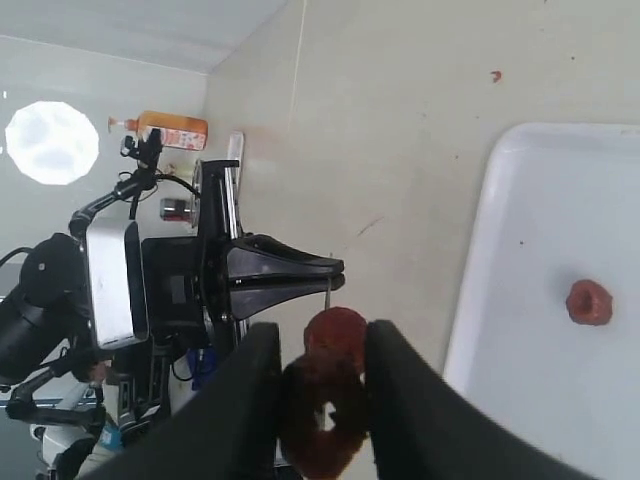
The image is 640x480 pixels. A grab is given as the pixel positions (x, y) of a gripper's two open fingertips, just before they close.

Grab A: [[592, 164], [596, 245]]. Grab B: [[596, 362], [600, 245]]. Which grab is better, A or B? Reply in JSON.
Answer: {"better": "B", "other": "misses"}

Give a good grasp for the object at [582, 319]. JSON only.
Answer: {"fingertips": [[599, 260], [601, 347]]}

